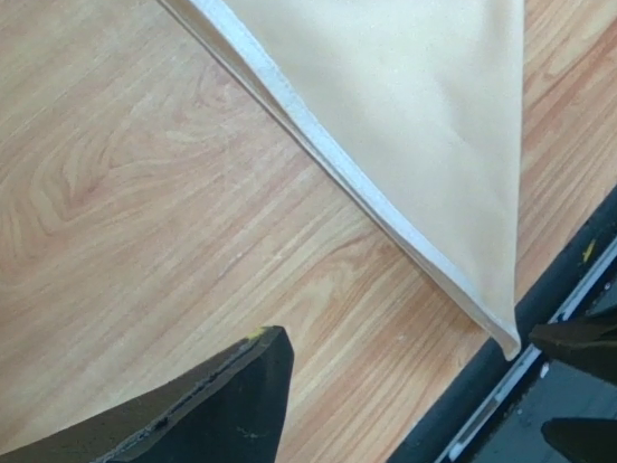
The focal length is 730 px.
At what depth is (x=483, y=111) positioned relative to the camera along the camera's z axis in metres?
0.32

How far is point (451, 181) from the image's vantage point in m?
0.32

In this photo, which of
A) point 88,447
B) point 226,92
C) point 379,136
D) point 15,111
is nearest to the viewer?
point 88,447

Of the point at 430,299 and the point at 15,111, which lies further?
the point at 430,299

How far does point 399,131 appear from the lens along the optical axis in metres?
0.31

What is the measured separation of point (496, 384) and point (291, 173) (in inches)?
6.32

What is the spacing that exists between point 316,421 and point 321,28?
0.16 metres

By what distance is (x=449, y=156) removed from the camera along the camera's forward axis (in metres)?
0.32

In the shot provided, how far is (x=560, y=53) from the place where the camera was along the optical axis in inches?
13.31

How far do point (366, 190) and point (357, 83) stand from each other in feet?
0.14

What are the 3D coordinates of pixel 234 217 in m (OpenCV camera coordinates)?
(-0.026, -0.005, 0.288)

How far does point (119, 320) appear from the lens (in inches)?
10.88

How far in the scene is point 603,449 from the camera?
11.08 inches

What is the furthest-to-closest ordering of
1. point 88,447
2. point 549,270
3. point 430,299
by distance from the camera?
1. point 549,270
2. point 430,299
3. point 88,447

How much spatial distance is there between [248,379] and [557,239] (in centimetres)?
26.6

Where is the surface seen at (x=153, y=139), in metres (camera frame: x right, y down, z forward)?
(-0.052, -0.032, 0.273)

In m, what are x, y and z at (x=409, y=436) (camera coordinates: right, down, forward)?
(0.050, 0.100, 0.351)

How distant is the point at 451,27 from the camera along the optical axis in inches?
12.30

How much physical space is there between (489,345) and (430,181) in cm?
9.0

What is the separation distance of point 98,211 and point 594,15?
24.5 cm

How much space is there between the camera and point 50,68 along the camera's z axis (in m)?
0.26

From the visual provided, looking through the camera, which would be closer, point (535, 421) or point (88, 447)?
point (88, 447)

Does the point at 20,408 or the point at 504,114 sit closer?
the point at 20,408
